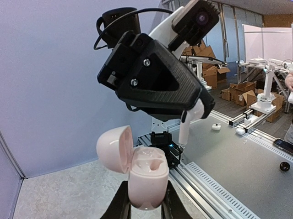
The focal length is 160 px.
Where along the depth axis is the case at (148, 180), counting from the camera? 0.06 meters
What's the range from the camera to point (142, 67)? 0.13 meters
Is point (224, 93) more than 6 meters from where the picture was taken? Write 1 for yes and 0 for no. 0
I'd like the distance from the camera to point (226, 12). 3.95 meters
